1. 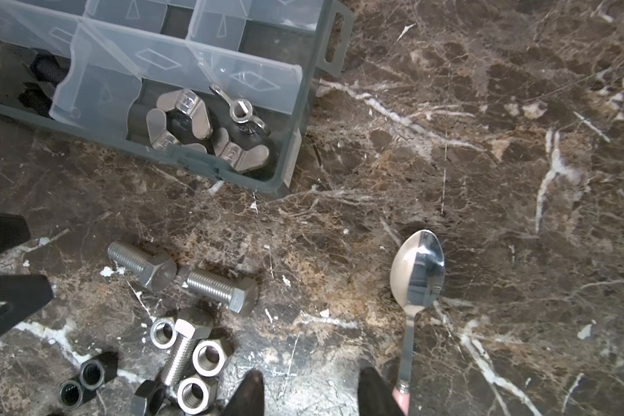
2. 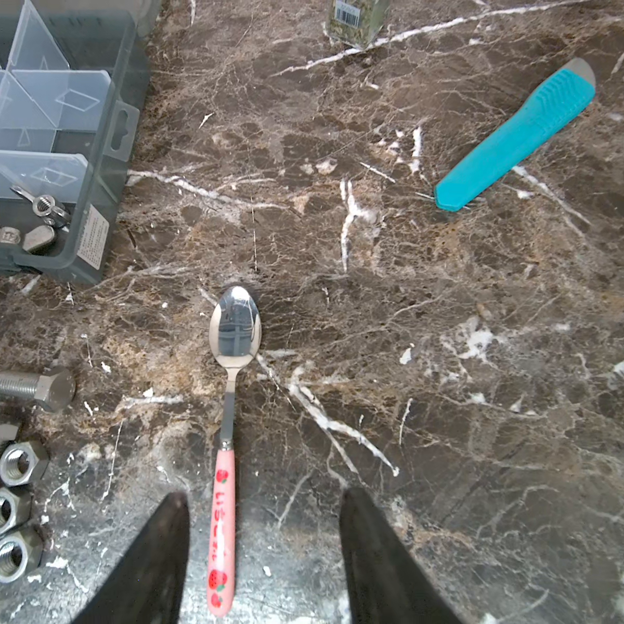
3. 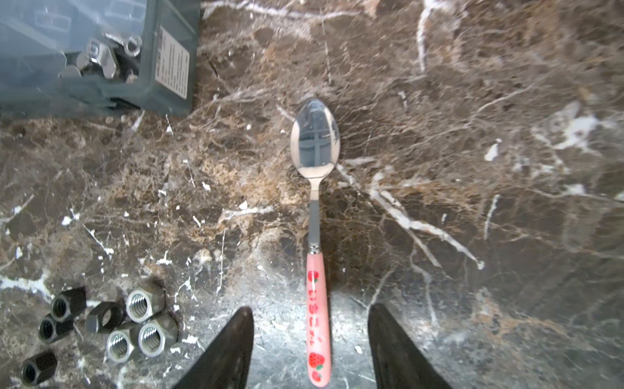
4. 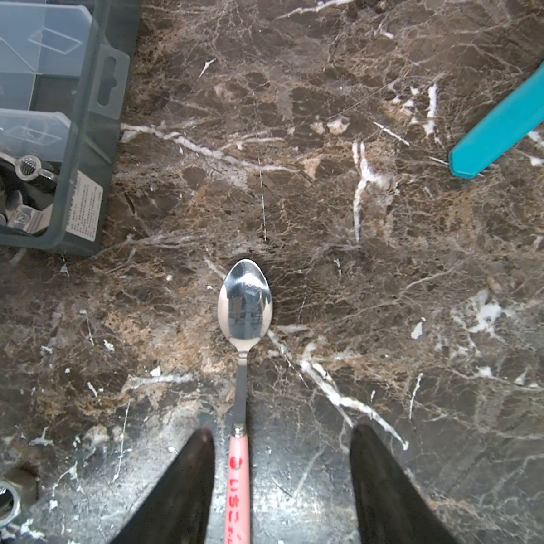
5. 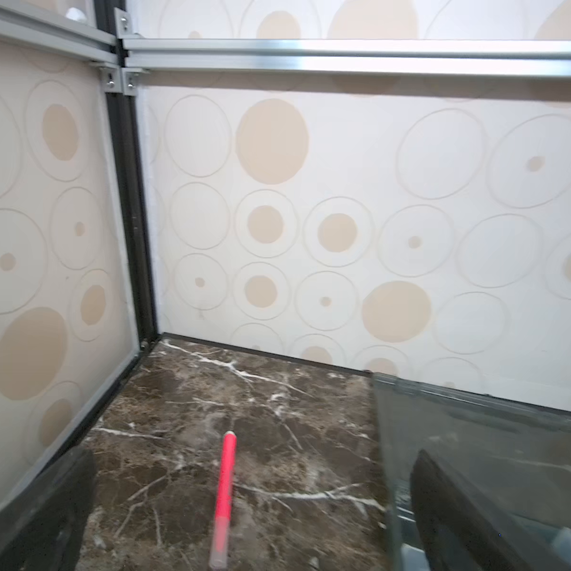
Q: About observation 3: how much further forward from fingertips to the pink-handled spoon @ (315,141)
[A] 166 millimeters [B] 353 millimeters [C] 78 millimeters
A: C
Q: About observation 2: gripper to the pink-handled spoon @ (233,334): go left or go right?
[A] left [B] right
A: A
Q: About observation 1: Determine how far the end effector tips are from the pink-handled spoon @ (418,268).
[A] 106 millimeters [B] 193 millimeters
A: A
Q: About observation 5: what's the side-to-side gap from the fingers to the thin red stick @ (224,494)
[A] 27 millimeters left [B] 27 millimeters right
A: A
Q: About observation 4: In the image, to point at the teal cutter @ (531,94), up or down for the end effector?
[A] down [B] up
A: B
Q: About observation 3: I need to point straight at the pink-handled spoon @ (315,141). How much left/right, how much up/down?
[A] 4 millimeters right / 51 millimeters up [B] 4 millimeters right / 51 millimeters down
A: A
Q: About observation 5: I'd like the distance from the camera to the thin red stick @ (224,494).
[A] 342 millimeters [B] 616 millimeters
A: A
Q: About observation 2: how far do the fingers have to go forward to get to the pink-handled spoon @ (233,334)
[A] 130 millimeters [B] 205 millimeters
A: A
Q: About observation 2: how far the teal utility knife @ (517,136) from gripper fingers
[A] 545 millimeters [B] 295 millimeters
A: B
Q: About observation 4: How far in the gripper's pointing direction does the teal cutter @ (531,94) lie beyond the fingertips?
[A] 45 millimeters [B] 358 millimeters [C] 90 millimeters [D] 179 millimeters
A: D
